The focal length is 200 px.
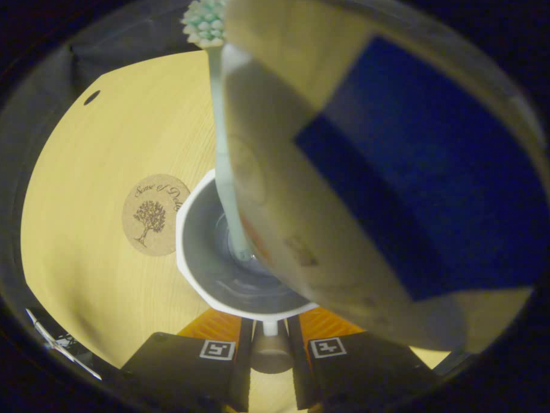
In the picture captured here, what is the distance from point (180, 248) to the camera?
77mm

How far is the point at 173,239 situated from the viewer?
16.8 cm

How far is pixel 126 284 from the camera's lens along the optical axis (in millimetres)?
158

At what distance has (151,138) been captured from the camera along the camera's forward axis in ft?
0.614

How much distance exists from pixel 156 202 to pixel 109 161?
119 millimetres

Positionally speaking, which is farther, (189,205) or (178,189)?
(178,189)

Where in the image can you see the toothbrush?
(219, 109)

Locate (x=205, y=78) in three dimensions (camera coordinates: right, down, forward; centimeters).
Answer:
(-9.6, -20.7, 20.5)

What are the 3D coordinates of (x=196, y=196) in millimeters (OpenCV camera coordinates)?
(-36, -5, 84)

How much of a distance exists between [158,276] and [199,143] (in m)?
0.166

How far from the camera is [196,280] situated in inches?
3.07

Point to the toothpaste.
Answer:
[381, 170]

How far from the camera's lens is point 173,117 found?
0.192 metres

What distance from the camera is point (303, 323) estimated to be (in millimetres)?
79

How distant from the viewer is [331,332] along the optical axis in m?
0.069

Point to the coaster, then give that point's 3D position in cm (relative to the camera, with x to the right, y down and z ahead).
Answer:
(154,214), at (-12.3, 0.9, 17.1)

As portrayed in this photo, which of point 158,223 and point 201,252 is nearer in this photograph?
point 201,252

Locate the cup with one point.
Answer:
[237, 272]

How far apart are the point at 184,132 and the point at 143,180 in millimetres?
76

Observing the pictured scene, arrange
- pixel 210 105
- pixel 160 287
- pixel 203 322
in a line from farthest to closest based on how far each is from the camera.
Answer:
pixel 210 105 > pixel 160 287 > pixel 203 322

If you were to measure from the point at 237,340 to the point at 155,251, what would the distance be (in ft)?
0.477
